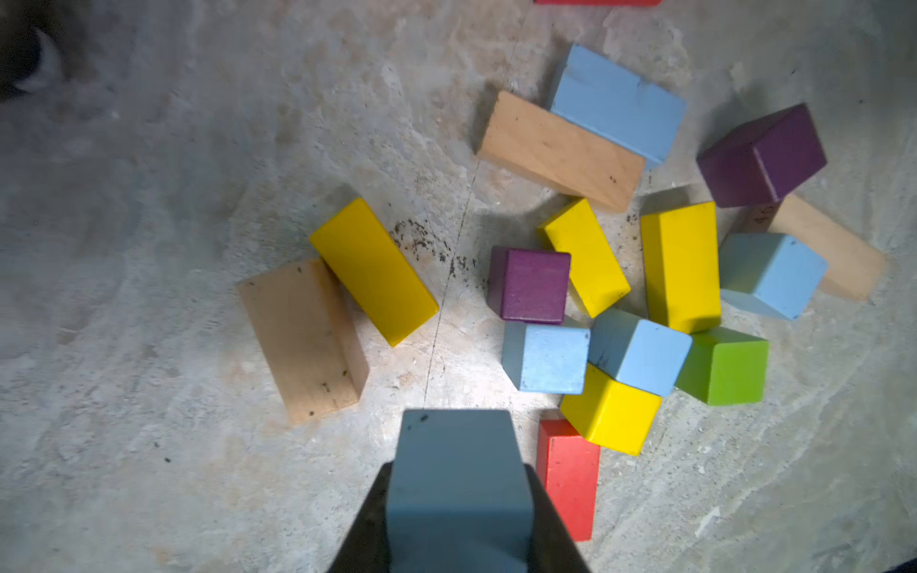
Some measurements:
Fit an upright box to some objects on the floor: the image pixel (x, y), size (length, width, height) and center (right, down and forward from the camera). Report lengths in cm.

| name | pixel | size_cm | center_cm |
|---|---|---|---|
| natural wooden block | [304, 330] | [5.8, 3.3, 3.1] | [-6.3, 1.9, 14.3] |
| purple block | [761, 161] | [3.3, 3.2, 3.0] | [14.1, -5.7, 15.8] |

